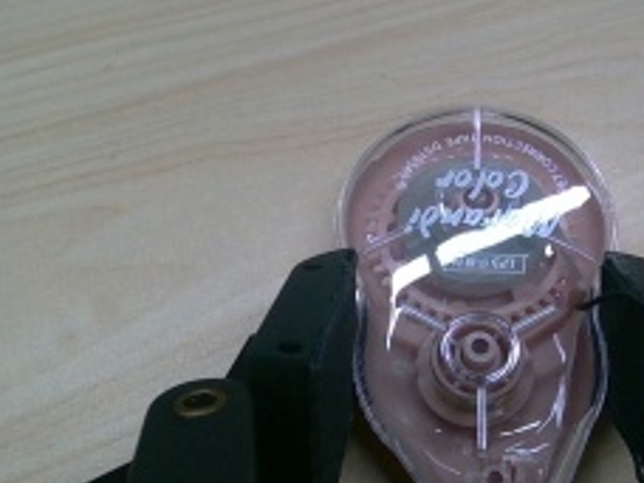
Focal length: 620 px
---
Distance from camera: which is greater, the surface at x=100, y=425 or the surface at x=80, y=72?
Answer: surface at x=80, y=72
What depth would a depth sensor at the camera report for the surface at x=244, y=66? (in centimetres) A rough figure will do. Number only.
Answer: 17
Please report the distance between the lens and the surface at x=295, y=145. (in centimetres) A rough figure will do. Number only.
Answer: 15
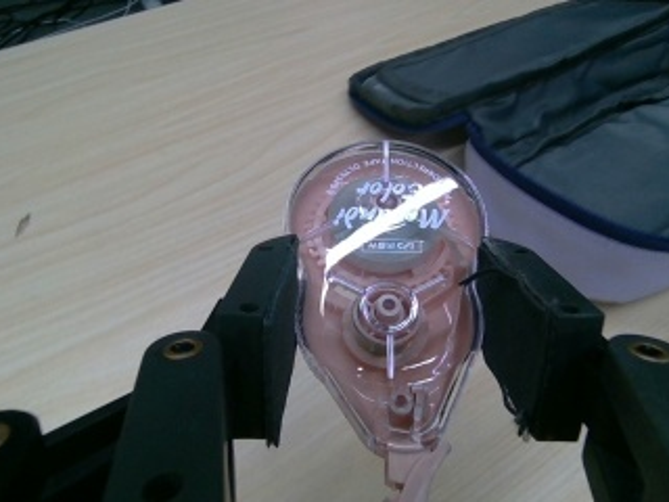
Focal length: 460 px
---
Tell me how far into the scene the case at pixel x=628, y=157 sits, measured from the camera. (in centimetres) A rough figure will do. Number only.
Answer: 25
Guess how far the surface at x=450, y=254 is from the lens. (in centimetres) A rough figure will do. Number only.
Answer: 10
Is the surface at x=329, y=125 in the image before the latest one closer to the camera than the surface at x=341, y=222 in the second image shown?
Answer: no
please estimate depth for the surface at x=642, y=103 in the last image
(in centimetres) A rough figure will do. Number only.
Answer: 27
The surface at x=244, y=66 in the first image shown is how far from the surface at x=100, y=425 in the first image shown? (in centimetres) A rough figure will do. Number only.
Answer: 9
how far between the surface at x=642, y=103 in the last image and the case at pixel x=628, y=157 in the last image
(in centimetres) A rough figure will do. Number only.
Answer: 5
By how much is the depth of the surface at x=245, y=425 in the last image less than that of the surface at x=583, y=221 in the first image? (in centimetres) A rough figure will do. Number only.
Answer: 2
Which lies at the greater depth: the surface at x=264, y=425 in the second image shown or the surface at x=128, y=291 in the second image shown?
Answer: surface at x=128, y=291 in the second image shown
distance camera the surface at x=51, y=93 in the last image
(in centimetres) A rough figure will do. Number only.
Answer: 34
